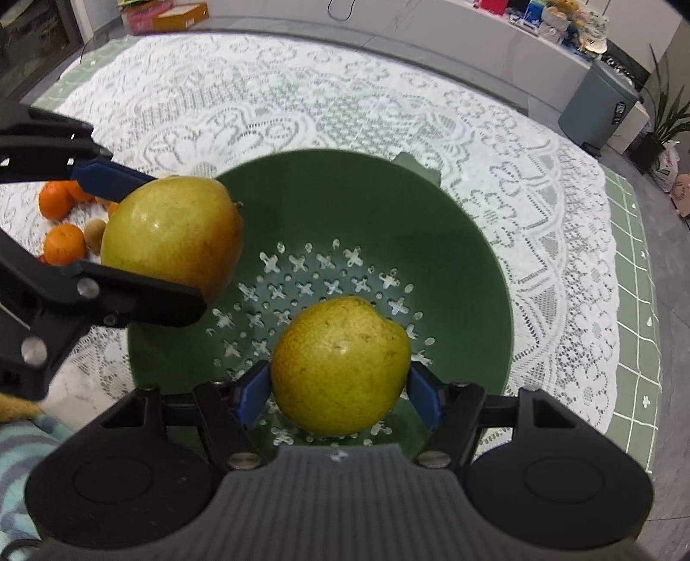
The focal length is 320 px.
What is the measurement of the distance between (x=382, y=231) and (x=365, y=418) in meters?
0.137

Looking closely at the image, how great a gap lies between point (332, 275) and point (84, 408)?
9.08 inches

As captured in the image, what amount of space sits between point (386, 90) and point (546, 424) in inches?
15.92

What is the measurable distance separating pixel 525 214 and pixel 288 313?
0.252 metres

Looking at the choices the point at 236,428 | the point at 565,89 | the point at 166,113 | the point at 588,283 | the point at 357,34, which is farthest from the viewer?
the point at 357,34

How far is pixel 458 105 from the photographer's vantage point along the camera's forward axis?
35.4 centimetres

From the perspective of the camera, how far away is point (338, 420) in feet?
0.389

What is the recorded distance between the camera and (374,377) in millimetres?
118

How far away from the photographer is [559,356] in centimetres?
22.8

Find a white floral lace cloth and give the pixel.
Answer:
(388,99)

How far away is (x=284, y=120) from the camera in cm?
31.4

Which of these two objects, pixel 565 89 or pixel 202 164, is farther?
pixel 565 89

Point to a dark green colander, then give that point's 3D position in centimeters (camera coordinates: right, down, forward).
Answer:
[466,259], at (7.4, -1.8, 18.0)

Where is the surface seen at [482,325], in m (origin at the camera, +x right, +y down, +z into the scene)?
(0.079, 0.020, 0.167)

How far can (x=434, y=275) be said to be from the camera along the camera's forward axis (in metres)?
0.207

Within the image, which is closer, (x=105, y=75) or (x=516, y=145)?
(x=516, y=145)

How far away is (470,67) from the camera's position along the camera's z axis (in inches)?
46.87

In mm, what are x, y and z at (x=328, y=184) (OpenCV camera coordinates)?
(-7, -68, 201)

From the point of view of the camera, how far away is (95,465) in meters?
0.044
